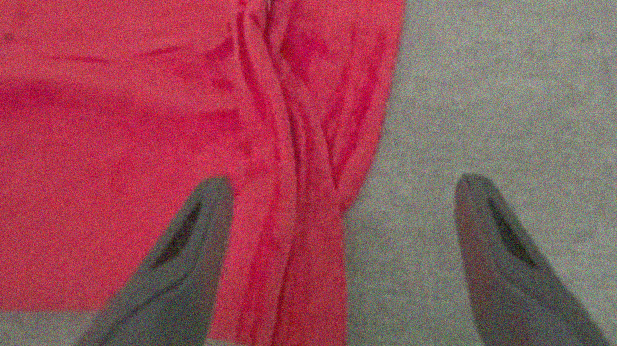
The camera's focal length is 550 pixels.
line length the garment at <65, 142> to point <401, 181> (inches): 5
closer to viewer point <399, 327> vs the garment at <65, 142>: point <399, 327>
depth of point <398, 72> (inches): 8
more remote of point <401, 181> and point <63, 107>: point <63, 107>
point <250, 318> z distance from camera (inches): 7
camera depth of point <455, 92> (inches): 8
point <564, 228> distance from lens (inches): 7
